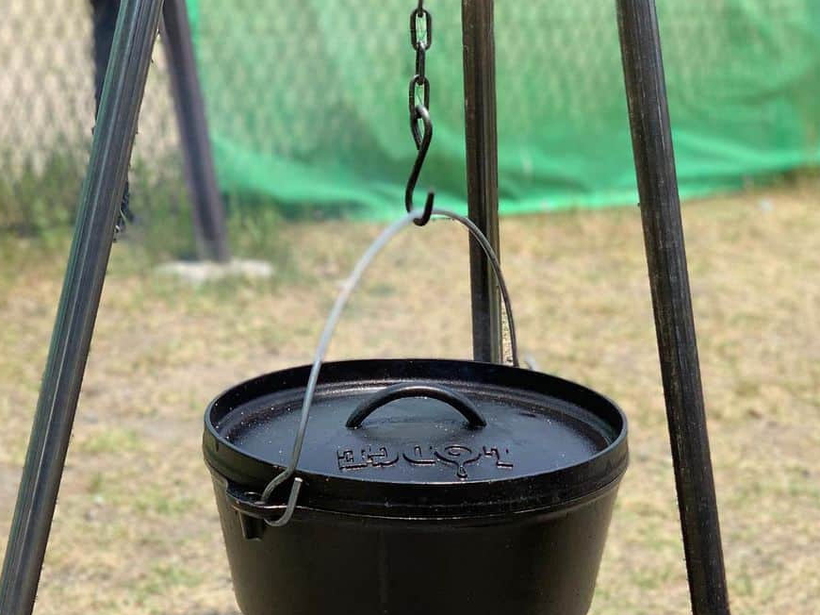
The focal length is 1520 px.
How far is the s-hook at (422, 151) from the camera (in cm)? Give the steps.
Edges: (419, 104), (419, 226)
Physical span ≈ 17.1 cm
Apparent span = 226 - 104 = 122 px
Distance from the camera = focal length · physical span / apparent span = 1520 · 17.1 / 122 = 213.0 cm
